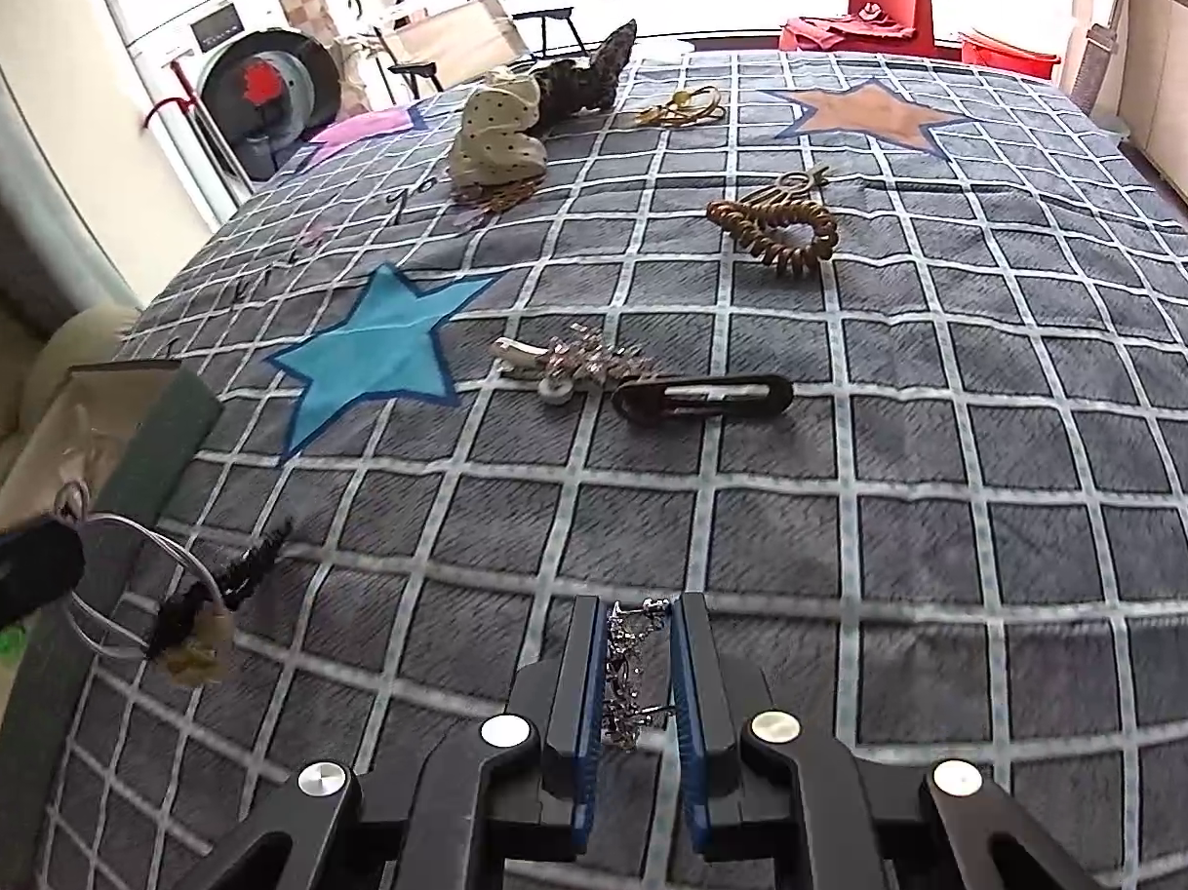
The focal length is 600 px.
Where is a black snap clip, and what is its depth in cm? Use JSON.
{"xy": [704, 400], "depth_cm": 19.8}
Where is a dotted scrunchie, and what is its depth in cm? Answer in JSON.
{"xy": [499, 127], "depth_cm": 31.5}
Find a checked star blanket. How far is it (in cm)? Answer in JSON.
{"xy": [943, 434], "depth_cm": 17.8}
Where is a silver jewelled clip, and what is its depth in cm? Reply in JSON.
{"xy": [577, 366], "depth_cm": 21.5}
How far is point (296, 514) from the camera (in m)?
0.207
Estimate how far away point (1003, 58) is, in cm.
114.7
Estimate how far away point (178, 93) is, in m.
0.798
